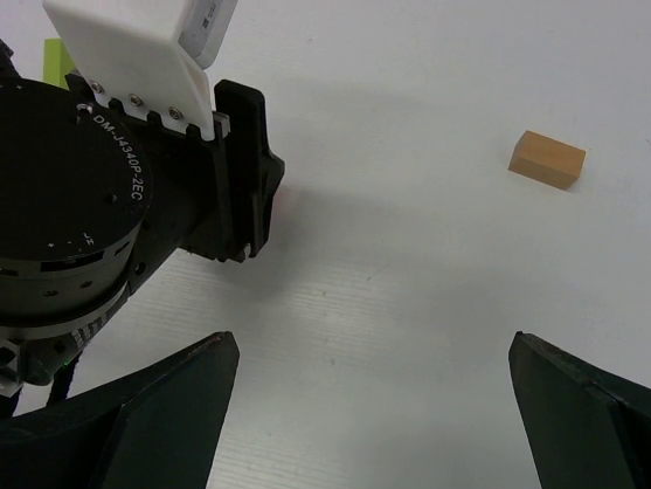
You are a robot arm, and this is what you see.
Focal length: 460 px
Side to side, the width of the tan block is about 3.2 cm.
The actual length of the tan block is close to 5.3 cm.
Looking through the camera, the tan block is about 35.1 cm away.
